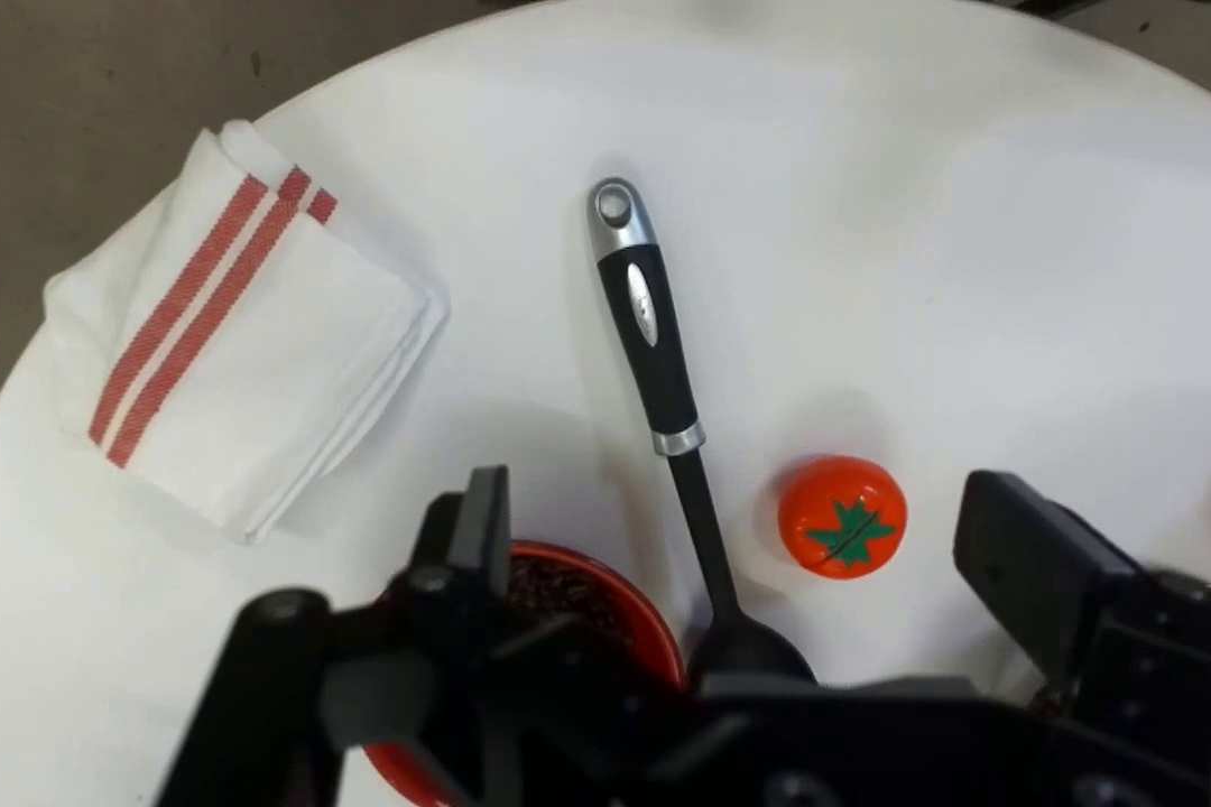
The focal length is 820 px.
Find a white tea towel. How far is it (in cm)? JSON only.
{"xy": [277, 369], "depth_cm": 36.7}
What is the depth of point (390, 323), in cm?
37.6
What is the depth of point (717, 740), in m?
0.079
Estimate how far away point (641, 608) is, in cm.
37.8
